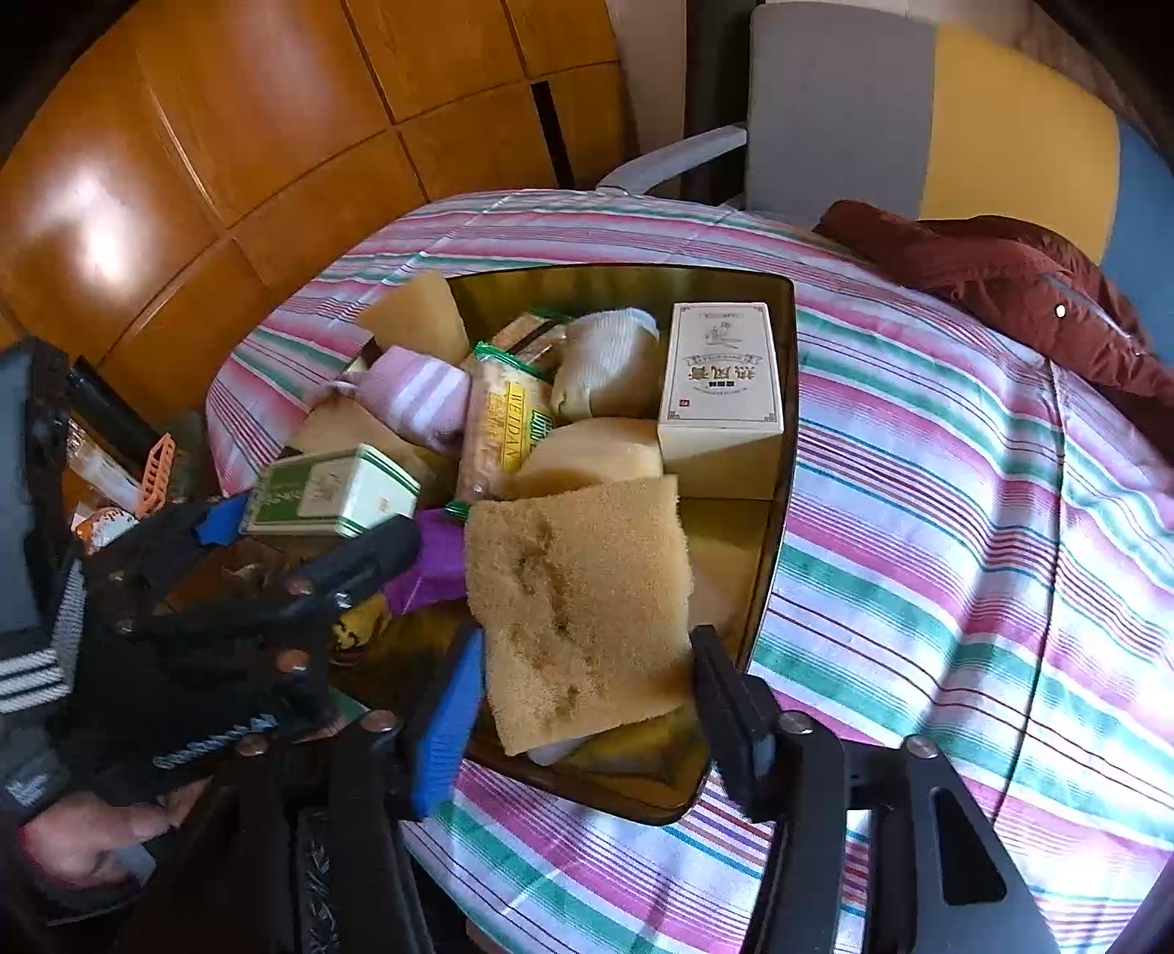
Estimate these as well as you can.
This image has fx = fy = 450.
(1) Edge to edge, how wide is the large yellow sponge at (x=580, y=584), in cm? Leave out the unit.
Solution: 5.3
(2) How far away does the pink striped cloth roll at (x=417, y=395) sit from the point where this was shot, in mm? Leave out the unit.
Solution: 219
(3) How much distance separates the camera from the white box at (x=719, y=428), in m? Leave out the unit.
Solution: 0.171
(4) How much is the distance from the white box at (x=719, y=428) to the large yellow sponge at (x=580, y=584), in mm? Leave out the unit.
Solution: 94
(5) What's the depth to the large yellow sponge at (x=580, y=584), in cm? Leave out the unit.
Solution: 11.3
